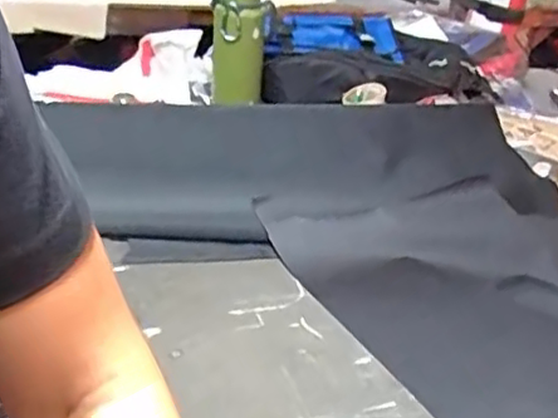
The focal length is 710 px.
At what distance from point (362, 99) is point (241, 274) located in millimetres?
574

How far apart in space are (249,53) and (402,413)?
0.83m

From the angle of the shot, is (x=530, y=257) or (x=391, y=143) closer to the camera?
(x=530, y=257)

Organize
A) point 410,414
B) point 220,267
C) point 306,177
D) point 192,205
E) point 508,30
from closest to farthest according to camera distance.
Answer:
point 410,414 → point 220,267 → point 192,205 → point 306,177 → point 508,30

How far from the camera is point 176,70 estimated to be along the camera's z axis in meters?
2.15

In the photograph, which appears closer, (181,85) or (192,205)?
(192,205)

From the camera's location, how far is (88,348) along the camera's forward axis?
320 mm

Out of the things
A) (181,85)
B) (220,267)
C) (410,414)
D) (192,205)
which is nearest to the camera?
(410,414)

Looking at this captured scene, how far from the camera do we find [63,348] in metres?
0.32

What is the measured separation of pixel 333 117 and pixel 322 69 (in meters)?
0.16

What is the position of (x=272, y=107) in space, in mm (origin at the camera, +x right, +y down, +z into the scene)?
(-13, -201, 1400)

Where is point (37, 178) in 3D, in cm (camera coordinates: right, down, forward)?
(-10.1, -1.3, 30.1)

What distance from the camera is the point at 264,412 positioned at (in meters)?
0.70

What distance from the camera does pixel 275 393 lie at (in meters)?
0.72

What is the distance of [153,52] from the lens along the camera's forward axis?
7.084 ft

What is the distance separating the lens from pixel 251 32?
1.32 meters

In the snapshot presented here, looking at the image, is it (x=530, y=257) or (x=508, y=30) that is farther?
(x=508, y=30)

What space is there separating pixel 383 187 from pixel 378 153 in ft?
0.34

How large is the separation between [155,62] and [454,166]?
4.064 ft

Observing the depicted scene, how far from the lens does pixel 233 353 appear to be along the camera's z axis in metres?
0.78

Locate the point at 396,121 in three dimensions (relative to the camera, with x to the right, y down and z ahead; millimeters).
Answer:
(220, -165, 1317)

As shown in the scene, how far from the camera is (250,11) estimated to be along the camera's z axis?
1301 mm

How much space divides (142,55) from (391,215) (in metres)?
1.30
